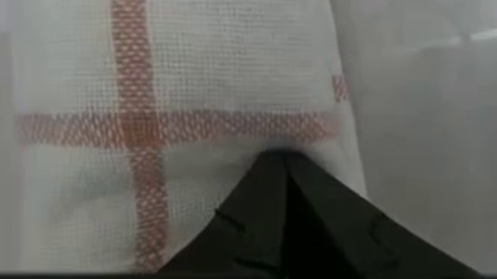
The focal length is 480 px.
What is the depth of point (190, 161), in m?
0.12
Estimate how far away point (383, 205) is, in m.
0.12
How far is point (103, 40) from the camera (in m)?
0.12
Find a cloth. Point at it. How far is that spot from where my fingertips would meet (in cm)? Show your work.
Where the fingertips would meet: at (288, 170), depth: about 10.9 cm
Cloth: at (175, 54), depth: about 11.5 cm
Ahead = object depth - fingertip depth = 11.5 - 10.9 = 0.6 cm
Right of the fingertips: about -2.6 cm
Down from the fingertips: about -2.7 cm
Total distance = sqrt(ahead^2 + right^2 + down^2) = sqrt(0.6^2 + (-2.6)^2 + (-2.7)^2) = 3.8 cm
